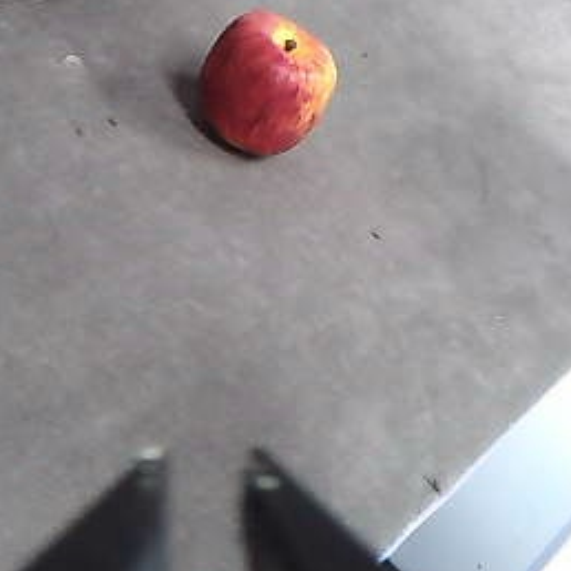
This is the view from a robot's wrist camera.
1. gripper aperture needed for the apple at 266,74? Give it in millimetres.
To grasp the apple at 266,74, the gripper must open about 70 millimeters.
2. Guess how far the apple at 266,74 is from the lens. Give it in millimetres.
Along the camera's viewing axis, the apple at 266,74 is 530 millimeters out.
